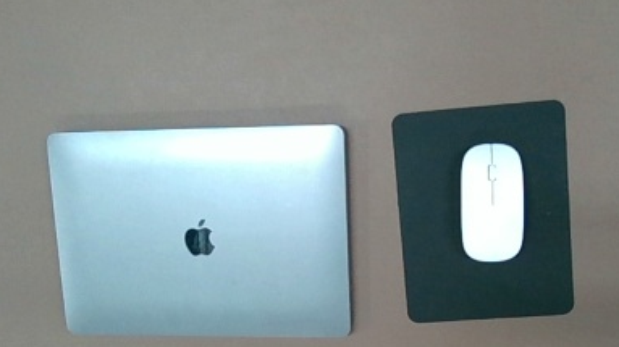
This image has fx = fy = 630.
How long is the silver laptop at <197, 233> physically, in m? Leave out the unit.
0.306
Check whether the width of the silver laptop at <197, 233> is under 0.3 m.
yes
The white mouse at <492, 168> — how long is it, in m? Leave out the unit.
0.113
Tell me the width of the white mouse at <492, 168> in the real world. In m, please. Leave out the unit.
0.058
